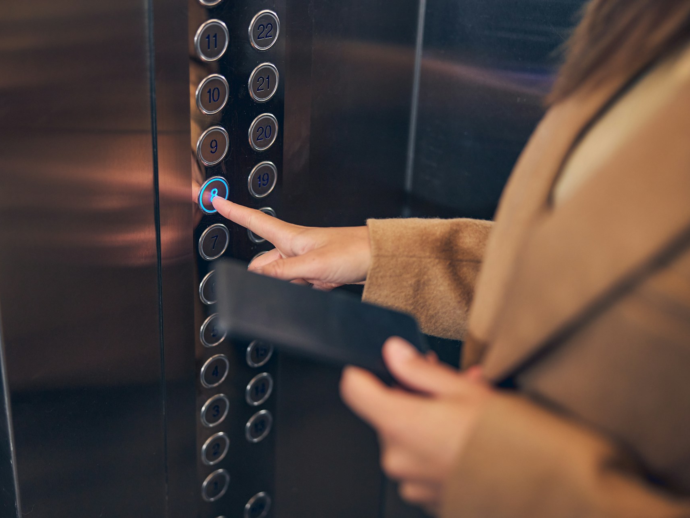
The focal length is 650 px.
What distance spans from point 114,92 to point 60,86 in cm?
6

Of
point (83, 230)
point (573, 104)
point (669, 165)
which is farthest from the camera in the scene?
point (83, 230)

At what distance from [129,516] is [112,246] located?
14.1 inches

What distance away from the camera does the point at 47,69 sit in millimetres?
579

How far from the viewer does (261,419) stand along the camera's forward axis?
99 centimetres

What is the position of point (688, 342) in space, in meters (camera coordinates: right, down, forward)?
(0.21, 0.05, 0.40)

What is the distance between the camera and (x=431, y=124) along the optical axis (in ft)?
3.41

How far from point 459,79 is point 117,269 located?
0.59 metres

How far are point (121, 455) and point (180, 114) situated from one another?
407 mm

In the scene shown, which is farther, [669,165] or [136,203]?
[136,203]

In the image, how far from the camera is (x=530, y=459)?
1.44 ft

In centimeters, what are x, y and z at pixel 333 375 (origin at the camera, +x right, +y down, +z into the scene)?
(-2, 19, 105)

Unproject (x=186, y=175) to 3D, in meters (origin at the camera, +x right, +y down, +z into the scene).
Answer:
(-0.18, -0.09, 0.73)

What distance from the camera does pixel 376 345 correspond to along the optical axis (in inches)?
21.1

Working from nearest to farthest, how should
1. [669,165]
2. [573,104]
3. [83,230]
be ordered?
[669,165] < [573,104] < [83,230]

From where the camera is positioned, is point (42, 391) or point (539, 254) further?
point (42, 391)

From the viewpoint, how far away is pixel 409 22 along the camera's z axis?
98 centimetres

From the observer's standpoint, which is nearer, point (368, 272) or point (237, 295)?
point (237, 295)

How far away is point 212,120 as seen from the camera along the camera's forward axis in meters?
0.74

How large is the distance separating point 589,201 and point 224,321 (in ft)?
0.85

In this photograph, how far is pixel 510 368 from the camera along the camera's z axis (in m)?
0.48

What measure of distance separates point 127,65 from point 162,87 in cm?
4

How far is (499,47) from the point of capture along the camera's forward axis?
0.93 m
